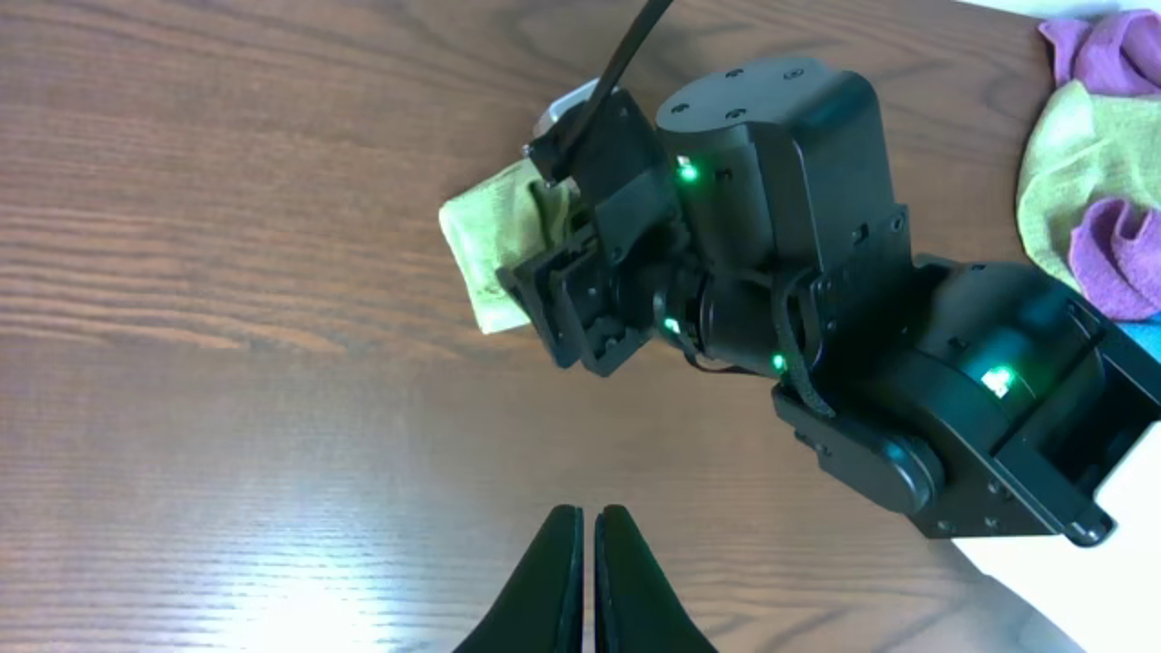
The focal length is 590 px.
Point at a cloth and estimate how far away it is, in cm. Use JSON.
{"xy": [510, 220], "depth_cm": 33.8}
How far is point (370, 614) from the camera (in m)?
0.364
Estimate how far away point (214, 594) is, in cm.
34.5
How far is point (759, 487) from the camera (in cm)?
44.1
